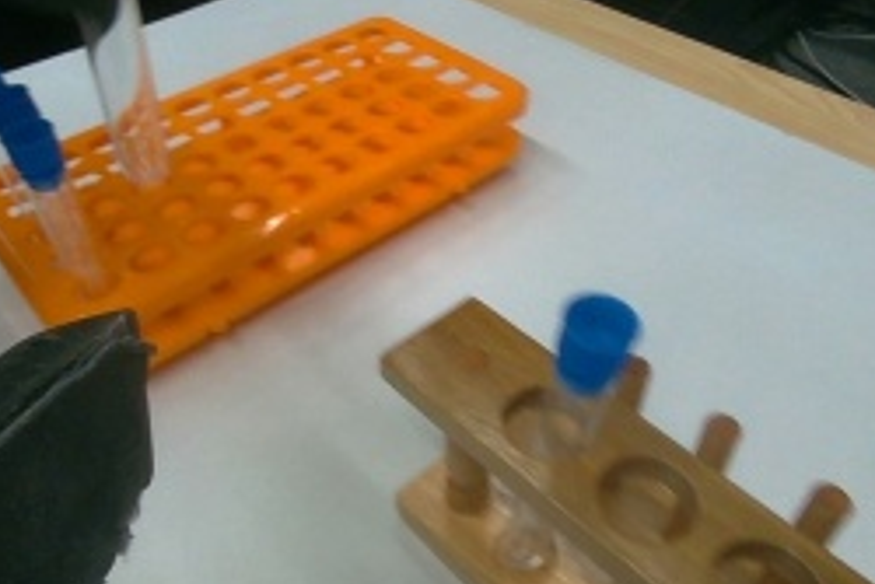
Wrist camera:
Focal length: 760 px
Query: Which half of the photo should I crop off to keep the blue cap at (603,323), left or right?
Result: left
Query: To push the blue cap at (603,323) out of the shot without it ever being centred, should the camera turn left or right?
Result: left
